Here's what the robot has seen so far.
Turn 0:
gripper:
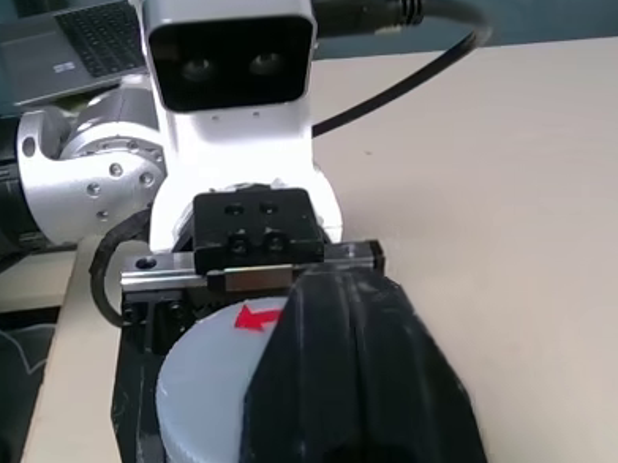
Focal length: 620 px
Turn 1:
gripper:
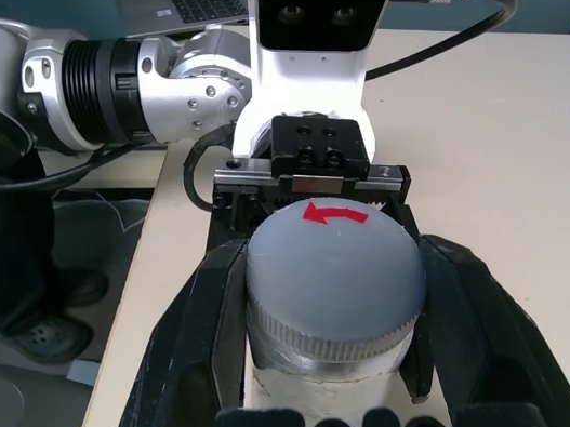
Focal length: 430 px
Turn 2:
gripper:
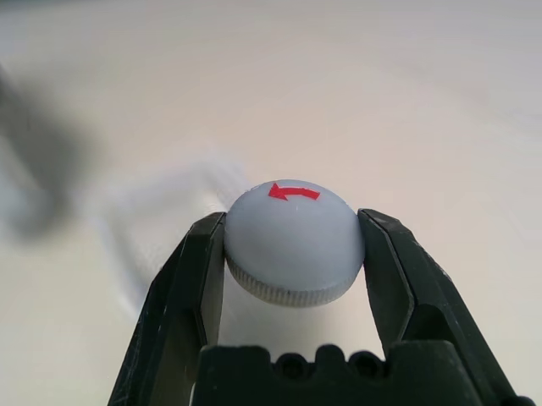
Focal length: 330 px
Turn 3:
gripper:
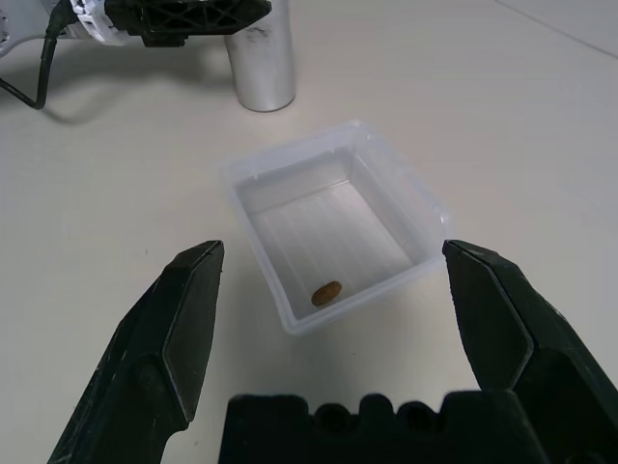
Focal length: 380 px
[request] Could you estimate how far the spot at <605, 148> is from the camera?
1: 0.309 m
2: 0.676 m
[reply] 1
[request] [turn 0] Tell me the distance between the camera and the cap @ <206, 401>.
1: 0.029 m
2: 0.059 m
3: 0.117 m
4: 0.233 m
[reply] 3
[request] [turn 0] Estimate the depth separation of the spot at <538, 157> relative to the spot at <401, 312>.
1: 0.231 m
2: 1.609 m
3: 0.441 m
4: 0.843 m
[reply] 3
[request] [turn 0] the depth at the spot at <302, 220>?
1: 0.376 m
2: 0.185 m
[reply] 2
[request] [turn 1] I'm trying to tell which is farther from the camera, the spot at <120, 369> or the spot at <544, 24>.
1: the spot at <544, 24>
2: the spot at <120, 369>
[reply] 1
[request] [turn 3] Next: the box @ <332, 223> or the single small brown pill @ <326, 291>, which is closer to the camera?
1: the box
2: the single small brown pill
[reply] 2
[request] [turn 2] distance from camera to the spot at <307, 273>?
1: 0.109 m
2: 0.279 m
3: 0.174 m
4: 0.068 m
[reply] 1
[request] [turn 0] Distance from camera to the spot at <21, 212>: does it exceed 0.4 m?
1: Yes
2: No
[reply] 2
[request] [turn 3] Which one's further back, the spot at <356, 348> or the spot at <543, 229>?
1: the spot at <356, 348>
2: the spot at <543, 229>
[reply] 2
